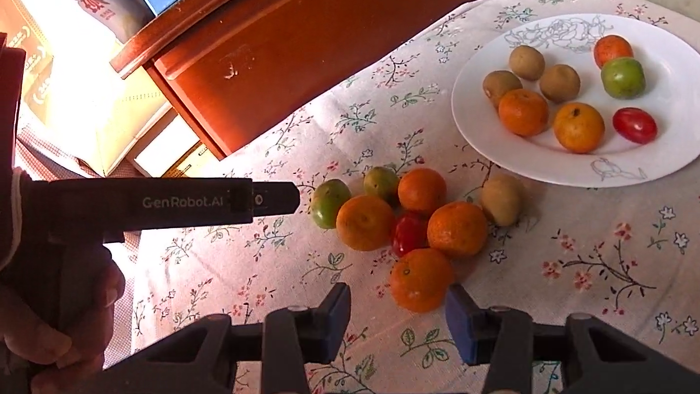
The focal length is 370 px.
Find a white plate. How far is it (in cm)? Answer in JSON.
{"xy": [681, 97], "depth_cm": 19.0}
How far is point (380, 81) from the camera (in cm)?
35.3
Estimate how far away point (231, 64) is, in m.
0.33
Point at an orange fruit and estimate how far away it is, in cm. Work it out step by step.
Location: (420, 280)
Endpoints: (403, 308), (437, 250)
Apparent size = √((437 − 403)² + (308 − 250)²) = 67 px
Actual size ≈ 3.3 cm
Distance from the camera = focal length × actual size ÷ apparent size = 370 × 3.3 ÷ 67 = 18.2 cm
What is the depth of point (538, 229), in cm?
19.2
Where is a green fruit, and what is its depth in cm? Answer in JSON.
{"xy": [623, 74], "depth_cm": 19.8}
